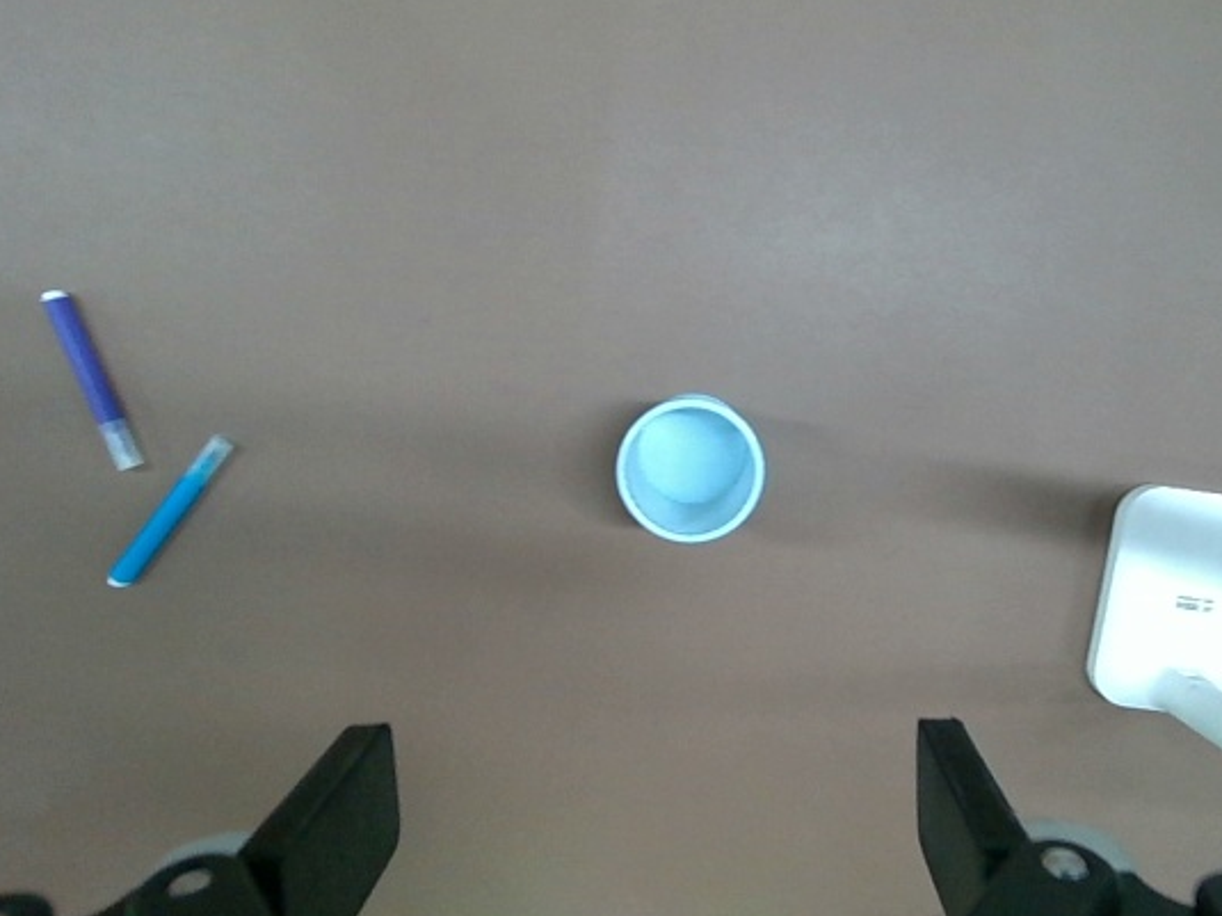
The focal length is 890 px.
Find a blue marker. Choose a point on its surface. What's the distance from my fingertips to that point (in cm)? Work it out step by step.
Where the fingertips would meet: pixel (657, 736), depth ≈ 16.4 cm
Blue marker: pixel (167, 512), depth ≈ 62.8 cm
Ahead = object depth − fingertip depth = 62.8 − 16.4 = 46.4 cm
Right of the fingertips ≈ -38.2 cm
Down from the fingertips ≈ 1.0 cm
Total distance = √(ahead² + right² + down²) = √(46.4² + (-38.2)² + 1.0²) = 60.1 cm
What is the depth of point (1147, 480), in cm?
64.9
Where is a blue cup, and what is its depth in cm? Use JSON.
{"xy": [688, 469], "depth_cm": 63.1}
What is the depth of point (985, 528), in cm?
65.1
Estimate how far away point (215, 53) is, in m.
0.603
